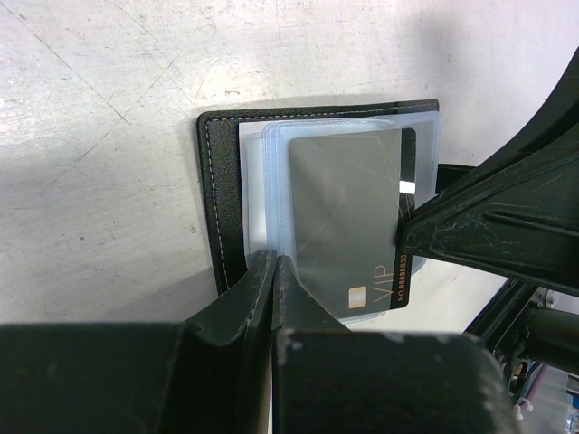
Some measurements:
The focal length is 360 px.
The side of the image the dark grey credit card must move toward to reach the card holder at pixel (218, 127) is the left.
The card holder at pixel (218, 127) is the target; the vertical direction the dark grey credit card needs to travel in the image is up.
